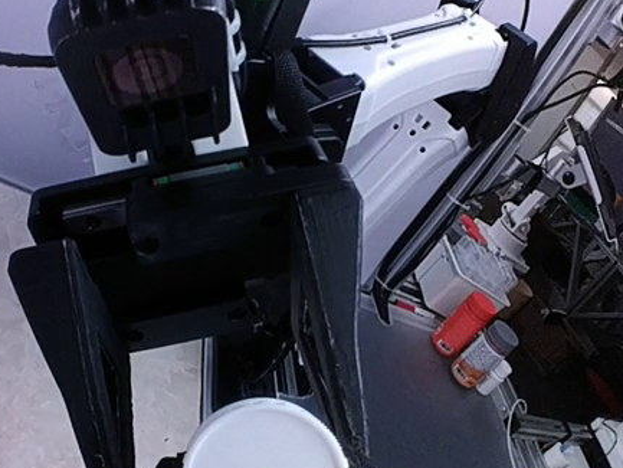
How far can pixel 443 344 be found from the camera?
78.8 centimetres

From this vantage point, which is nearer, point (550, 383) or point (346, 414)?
point (346, 414)

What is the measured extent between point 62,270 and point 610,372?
2.75m

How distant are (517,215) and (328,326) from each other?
131.2cm

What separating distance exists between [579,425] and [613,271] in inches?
117.82

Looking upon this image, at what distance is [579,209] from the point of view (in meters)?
3.59

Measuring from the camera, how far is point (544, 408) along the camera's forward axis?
7.476 ft

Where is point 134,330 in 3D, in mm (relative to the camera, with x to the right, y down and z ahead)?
(-63, 35, 173)

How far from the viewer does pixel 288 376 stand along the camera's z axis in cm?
54.1

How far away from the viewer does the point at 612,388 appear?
2.14 meters

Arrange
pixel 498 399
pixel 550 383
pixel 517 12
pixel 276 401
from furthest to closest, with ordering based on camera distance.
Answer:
pixel 550 383, pixel 498 399, pixel 517 12, pixel 276 401

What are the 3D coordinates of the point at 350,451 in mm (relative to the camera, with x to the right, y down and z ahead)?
(8, 41, 91)

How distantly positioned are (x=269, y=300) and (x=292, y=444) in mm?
98

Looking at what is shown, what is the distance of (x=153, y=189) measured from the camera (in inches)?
5.82

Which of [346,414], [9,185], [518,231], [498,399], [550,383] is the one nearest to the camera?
[346,414]

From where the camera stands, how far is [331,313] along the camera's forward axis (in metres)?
0.13

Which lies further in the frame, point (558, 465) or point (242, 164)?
point (558, 465)

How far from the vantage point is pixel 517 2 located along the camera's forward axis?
0.58 metres

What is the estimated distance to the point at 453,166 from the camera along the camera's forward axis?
714 millimetres

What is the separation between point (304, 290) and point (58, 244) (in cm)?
7.0

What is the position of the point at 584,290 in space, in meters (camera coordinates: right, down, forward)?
(2.059, 0.420, 3.440)

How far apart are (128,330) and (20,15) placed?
0.52 m

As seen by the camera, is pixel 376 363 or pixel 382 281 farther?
pixel 382 281
